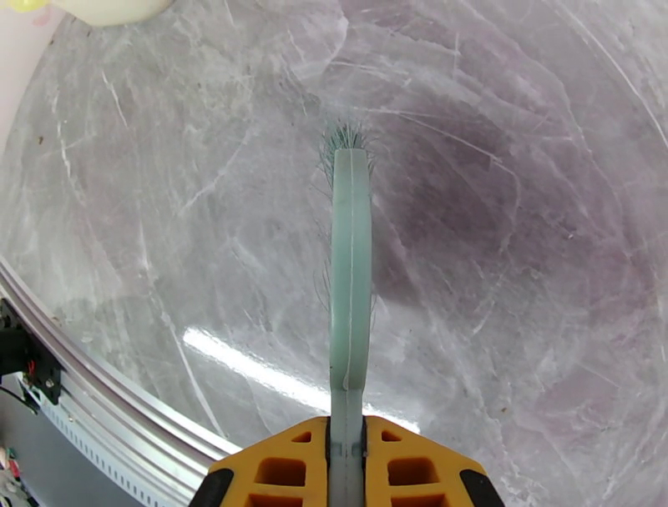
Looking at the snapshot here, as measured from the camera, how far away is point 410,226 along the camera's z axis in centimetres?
24.4

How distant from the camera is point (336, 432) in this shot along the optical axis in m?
0.07

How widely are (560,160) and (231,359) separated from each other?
0.996 feet

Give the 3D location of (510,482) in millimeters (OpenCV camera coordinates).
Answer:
(144, 196, 225)

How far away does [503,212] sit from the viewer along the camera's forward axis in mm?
234

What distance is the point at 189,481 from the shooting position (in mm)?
272

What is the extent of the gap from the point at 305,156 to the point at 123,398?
300 mm

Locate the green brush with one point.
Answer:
[351,274]

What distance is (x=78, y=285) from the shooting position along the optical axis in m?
0.29

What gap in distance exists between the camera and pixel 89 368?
292mm

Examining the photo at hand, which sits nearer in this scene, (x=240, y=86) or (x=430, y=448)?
(x=430, y=448)

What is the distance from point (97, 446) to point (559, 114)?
595 mm

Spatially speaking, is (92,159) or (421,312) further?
(92,159)

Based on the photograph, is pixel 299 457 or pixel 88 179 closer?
pixel 299 457

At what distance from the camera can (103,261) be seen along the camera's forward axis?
28.7cm

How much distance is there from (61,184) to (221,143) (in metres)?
0.24

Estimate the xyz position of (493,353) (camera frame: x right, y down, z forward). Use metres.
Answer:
(0.109, 0.073, 0.232)

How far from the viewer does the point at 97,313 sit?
28.8 cm
